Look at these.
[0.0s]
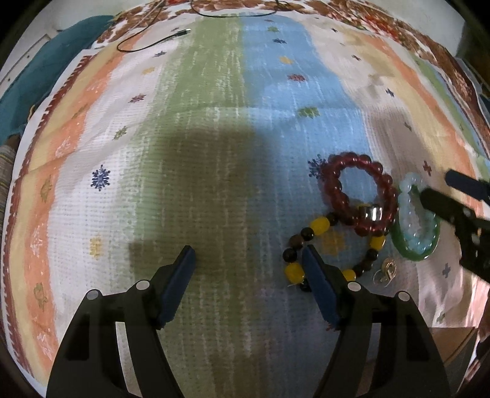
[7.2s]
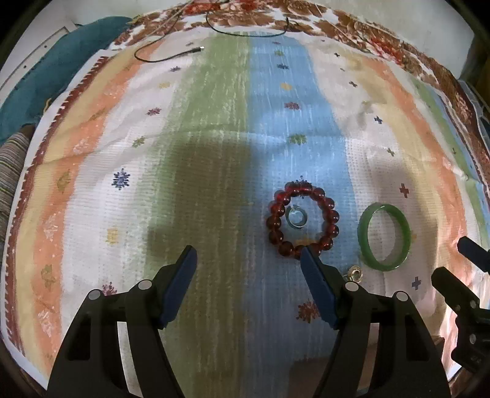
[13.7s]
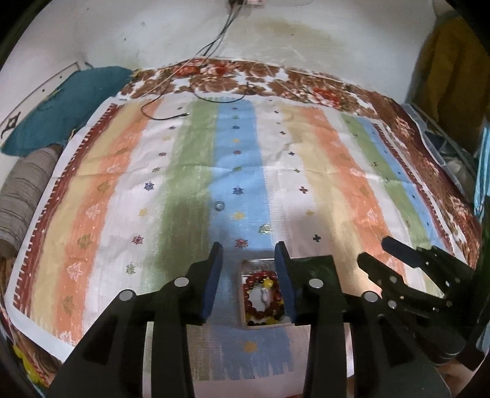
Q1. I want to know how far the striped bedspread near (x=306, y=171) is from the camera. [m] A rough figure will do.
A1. 0.44 metres

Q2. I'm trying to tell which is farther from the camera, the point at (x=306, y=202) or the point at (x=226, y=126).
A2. the point at (x=226, y=126)

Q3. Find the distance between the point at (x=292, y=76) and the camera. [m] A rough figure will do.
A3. 0.75 metres

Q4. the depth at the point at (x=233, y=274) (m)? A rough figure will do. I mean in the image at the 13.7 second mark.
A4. 0.28 metres

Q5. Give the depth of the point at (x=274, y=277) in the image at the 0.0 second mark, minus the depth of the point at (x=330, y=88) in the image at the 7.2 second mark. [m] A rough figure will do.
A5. -0.13 metres

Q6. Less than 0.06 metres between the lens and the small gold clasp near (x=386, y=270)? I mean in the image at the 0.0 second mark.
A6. no

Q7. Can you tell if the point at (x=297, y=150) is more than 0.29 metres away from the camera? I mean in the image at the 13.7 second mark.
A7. yes

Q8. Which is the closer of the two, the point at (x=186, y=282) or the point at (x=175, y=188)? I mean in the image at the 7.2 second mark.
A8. the point at (x=186, y=282)

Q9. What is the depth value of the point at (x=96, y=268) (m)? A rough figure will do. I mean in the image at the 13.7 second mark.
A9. 0.24 metres

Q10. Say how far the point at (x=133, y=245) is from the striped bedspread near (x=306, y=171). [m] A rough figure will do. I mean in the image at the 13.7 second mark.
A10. 0.41 metres

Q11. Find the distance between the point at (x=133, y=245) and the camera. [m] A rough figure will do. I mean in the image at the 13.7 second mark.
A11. 0.28 metres

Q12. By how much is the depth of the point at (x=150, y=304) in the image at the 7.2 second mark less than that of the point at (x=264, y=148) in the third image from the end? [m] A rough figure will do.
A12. 0.08 metres

